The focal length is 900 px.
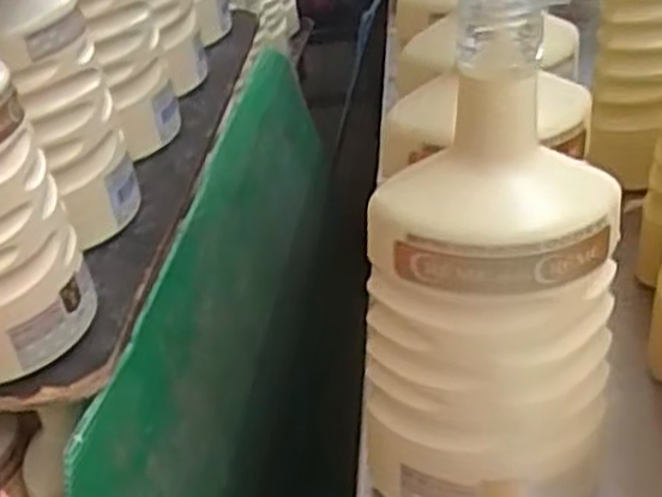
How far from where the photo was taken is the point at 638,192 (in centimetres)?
67.7

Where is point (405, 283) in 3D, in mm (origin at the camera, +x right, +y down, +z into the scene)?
(31, 15, 376)

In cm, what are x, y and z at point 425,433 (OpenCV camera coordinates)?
(4.2, 8.4, 41.3)

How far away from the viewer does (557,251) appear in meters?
0.355

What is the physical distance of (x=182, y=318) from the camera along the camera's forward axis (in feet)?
2.132

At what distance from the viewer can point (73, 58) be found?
57.4 cm

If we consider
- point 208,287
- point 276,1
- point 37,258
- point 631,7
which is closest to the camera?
point 37,258

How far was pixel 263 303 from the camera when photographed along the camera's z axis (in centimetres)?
79.1

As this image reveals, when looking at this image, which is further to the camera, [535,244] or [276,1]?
[276,1]

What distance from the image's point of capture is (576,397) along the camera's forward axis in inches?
16.01

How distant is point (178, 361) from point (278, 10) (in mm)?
814

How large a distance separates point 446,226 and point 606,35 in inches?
12.44

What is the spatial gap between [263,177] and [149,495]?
0.313 metres

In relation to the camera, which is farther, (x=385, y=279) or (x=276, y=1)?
(x=276, y=1)

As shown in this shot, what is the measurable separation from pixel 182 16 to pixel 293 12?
62.7 cm

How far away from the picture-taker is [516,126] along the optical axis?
1.173 ft

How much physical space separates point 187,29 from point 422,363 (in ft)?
1.615

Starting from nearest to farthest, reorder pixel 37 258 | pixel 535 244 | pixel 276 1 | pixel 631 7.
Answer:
1. pixel 535 244
2. pixel 37 258
3. pixel 631 7
4. pixel 276 1

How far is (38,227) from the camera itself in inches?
19.98

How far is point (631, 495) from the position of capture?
0.465 m

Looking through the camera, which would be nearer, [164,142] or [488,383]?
[488,383]

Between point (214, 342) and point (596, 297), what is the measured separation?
380 mm

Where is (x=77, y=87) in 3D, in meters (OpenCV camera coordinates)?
(-0.168, -0.107, 0.584)
